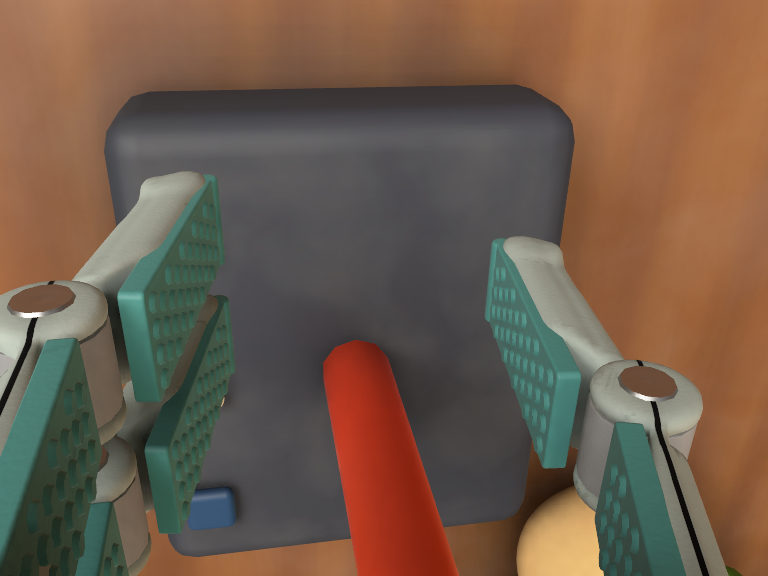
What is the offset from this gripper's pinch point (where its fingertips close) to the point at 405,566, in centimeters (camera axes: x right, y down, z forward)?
(1.0, 5.7, 3.2)

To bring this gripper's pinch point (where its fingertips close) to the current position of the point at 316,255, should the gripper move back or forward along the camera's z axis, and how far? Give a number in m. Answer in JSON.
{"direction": "forward", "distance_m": 0.100}

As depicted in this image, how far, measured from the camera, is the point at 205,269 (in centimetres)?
12.8

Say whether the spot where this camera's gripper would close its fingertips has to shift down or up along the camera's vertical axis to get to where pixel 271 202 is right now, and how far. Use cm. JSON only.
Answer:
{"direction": "up", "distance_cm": 3.2}

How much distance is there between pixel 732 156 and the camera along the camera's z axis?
0.300 meters

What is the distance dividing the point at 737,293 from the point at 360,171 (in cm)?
20.7

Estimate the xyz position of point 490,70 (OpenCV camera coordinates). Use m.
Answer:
(0.039, -0.080, 0.265)

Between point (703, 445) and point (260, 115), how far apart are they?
0.291 meters

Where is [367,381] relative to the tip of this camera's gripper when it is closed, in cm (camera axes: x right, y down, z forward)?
(-0.1, 2.4, 9.5)

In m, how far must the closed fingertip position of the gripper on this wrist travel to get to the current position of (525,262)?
0.033

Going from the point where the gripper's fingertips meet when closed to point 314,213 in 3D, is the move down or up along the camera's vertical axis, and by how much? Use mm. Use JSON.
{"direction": "up", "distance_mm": 29}

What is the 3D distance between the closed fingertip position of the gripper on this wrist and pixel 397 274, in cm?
10.9

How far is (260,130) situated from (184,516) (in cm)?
12.9

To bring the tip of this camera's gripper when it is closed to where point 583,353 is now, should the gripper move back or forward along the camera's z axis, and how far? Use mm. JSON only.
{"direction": "back", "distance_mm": 24}

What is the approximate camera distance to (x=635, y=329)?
1.091ft

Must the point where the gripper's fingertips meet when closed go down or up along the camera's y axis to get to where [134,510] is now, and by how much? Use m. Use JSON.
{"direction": "down", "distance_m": 0.026}

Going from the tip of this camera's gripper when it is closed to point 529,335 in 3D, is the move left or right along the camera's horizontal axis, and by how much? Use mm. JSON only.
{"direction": "right", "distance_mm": 28}

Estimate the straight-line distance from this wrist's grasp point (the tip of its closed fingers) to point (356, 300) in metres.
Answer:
0.110

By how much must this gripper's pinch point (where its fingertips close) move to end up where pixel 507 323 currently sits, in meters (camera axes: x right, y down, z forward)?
(0.028, 0.001, 0.001)

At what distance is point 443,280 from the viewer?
24.5 cm
